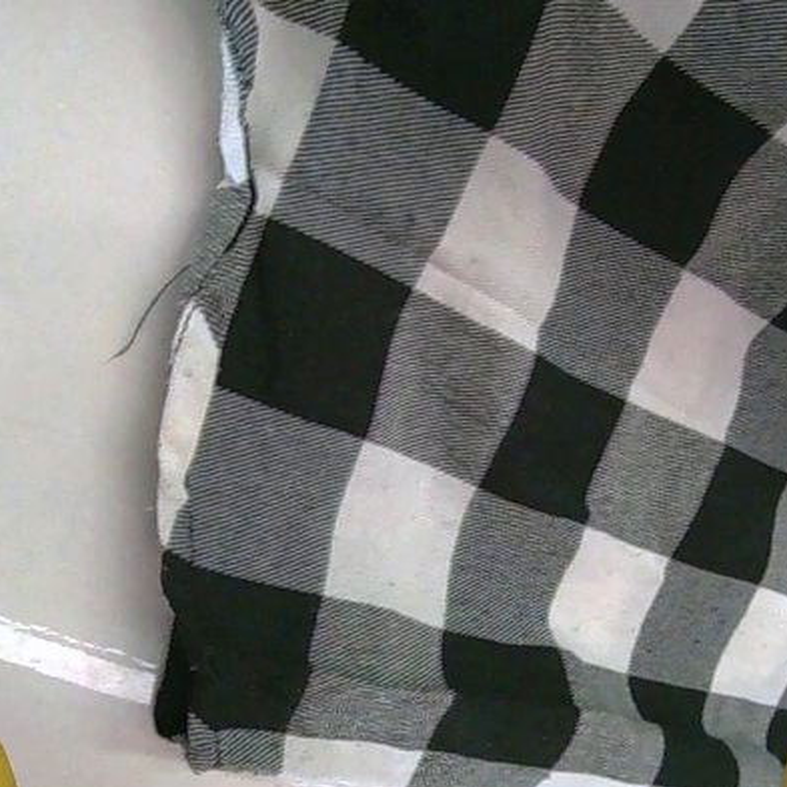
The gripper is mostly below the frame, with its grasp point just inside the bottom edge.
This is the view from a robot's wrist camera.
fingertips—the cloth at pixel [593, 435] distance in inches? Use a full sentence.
The Euclidean distance from the gripper fingertips to the cloth is 6 inches.
